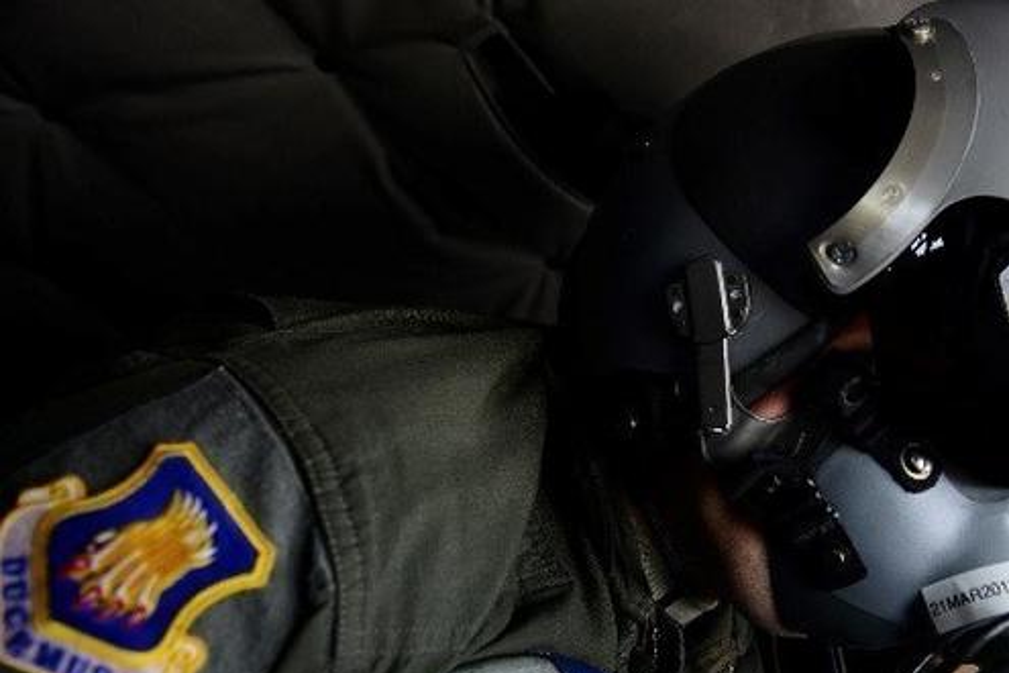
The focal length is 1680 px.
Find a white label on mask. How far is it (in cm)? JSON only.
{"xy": [975, 596], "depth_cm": 68.9}
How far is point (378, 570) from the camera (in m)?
0.61
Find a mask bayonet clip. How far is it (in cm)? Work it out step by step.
Location: (710, 333)
Opposite edges: (706, 257), (718, 433)
Size in pixels = sqrt((718 - 706)^2 + (433 - 257)^2) = 176 px
True size: about 7.1 cm
Depth = focal length * true size / size in pixels = 1680 * 7.1 / 176 = 67.8 cm
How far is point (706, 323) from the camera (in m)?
0.68
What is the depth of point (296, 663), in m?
0.59
